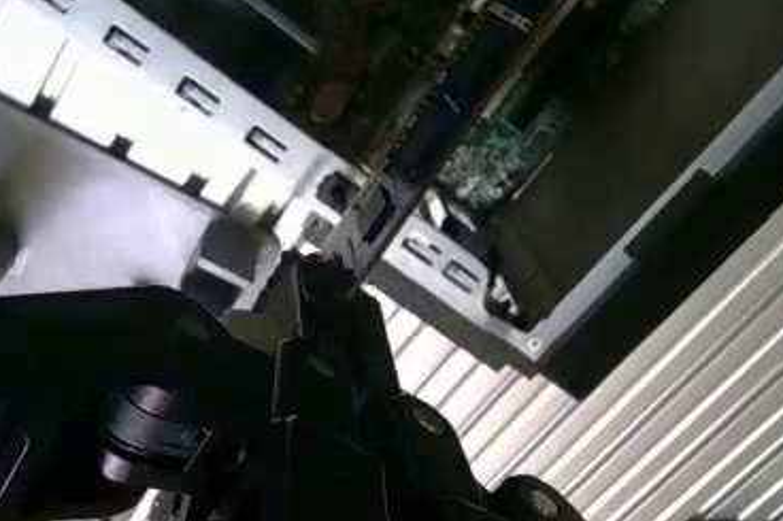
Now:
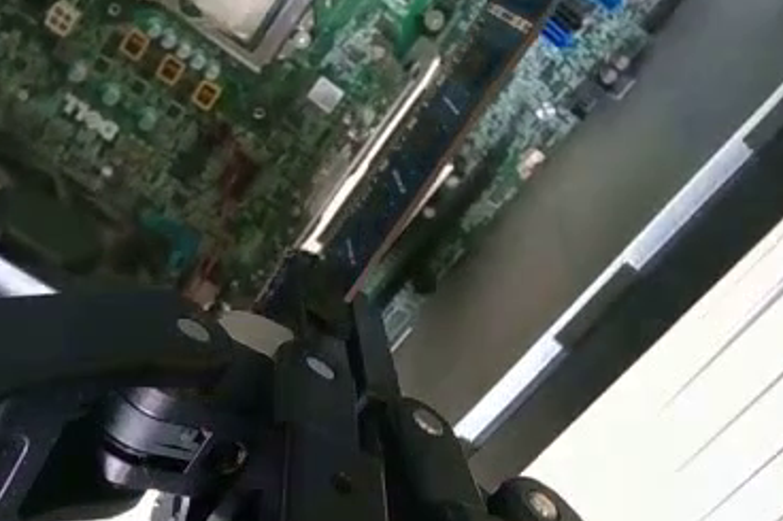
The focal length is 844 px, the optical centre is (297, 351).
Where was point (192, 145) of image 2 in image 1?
out of view
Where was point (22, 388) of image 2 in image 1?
on the gripper
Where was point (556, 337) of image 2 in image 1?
out of view
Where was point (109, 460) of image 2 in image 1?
on the gripper
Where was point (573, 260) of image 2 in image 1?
out of view
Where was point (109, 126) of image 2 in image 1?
out of view
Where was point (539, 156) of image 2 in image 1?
out of view
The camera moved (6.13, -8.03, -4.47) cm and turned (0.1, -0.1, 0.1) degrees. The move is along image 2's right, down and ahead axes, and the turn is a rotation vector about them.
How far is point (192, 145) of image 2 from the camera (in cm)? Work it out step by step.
In image 1: out of view, so can't triangulate
Estimated depth: about 38.8 cm
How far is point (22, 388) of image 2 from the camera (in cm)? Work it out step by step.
In image 1: it moves with the camera, so can't triangulate
Estimated depth: about 8.4 cm
